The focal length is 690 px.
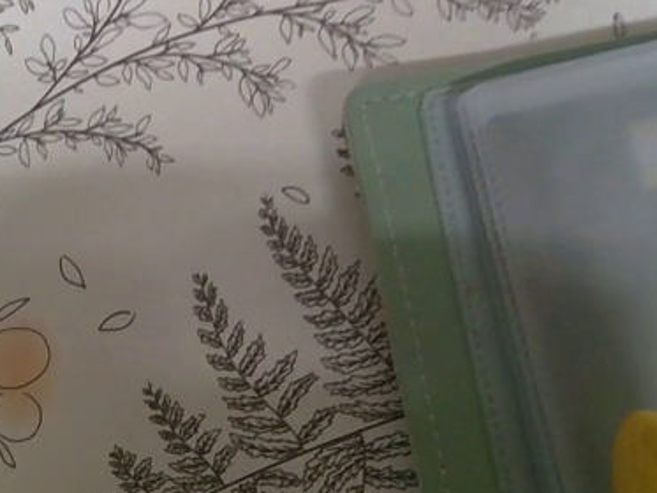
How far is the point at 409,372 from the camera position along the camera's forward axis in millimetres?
119

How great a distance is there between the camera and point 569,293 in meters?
0.118

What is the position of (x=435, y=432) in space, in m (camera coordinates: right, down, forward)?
(0.017, 0.030, 0.118)

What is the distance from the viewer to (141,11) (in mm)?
126

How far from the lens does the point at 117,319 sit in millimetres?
120

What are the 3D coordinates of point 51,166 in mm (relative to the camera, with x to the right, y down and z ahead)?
(-51, -15, 123)

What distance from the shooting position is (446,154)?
0.398 feet

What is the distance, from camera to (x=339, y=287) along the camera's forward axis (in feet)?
0.397

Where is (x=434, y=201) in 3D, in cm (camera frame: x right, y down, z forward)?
(1.8, -0.8, 12.1)

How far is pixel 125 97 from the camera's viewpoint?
4.89 inches

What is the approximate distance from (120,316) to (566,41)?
0.309ft

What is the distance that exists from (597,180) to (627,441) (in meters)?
0.044

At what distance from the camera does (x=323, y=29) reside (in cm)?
12.6

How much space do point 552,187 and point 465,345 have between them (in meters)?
0.031

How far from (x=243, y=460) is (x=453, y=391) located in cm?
3.7

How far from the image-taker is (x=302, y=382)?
120 millimetres

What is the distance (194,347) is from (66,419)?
0.085 feet
